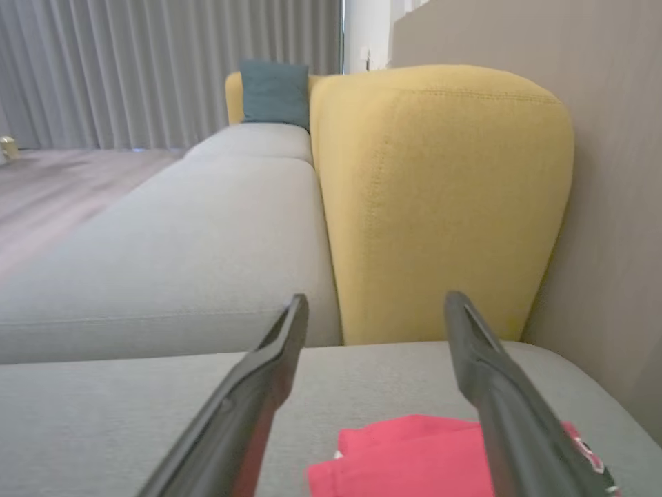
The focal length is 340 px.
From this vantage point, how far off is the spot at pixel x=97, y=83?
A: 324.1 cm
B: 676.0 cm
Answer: A
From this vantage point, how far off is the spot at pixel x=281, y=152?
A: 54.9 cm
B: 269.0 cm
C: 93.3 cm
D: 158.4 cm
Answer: D
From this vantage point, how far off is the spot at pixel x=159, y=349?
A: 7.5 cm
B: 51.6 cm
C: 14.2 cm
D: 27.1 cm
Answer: B
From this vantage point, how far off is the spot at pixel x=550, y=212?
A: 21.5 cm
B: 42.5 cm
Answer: B
